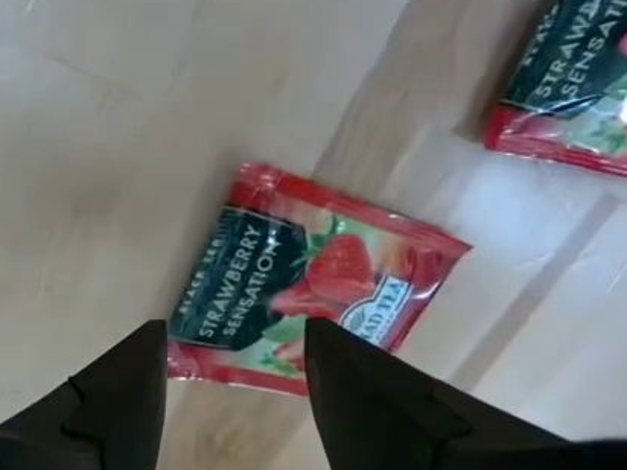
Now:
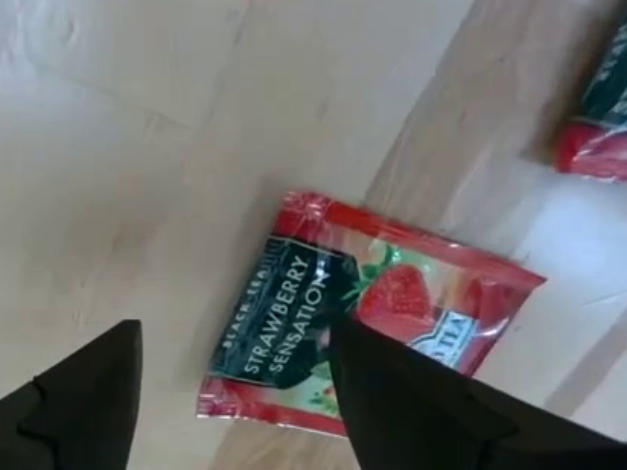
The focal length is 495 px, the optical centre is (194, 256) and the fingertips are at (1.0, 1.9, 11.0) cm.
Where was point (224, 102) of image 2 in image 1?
[183, 76]
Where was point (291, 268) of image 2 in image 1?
[244, 237]
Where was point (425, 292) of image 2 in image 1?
[367, 260]
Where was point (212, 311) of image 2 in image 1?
[169, 279]
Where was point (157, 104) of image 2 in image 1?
[119, 76]
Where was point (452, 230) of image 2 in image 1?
[392, 201]
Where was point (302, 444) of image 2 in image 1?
[252, 401]
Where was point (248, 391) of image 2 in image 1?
[204, 354]
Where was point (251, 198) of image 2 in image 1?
[208, 171]
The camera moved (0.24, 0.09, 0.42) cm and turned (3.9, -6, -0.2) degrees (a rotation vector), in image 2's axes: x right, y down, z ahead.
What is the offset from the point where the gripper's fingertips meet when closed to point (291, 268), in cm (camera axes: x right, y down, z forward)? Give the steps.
Match in image 1: (244, 237)
Lens distortion: small
Without the rotation = (244, 237) rotated by (-3.9, 6, 0.2) degrees = (297, 271)
Shift in x = 297 - 291 = 6 px, too small to triangulate
Estimated depth ≈ 12.2 cm
Right of the camera = (x - centre x) · depth / focal length = (291 - 194) · 12.2 / 495 = 2.4 cm
Down from the camera = (y - centre y) · depth / focal length = (268 - 256) · 12.2 / 495 = 0.3 cm
From the fingertips = (right, down, depth) - fingertips = (2.4, 0.3, 12.2) - (1.0, 1.9, 11.0) = (1.4, -1.6, 1.2) cm
Between the fingers? no
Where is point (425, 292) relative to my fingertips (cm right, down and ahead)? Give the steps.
Match in image 1: (367, 260)
Lens distortion: small
Without the rotation = (367, 260) rotated by (-3.9, 6, 0.2) degrees = (428, 295)
Shift in x = 428 - 425 = 3 px, too small to triangulate
Estimated depth ≈ 12.8 cm
Right of the camera = (x - centre x) · depth / focal length = (425 - 194) · 12.8 / 495 = 6.0 cm
Down from the camera = (y - centre y) · depth / focal length = (292 - 256) · 12.8 / 495 = 0.9 cm
From the fingertips = (right, down, depth) - fingertips = (6.0, 0.9, 12.8) - (1.0, 1.9, 11.0) = (5.0, -1.0, 1.8) cm
Between the fingers? no
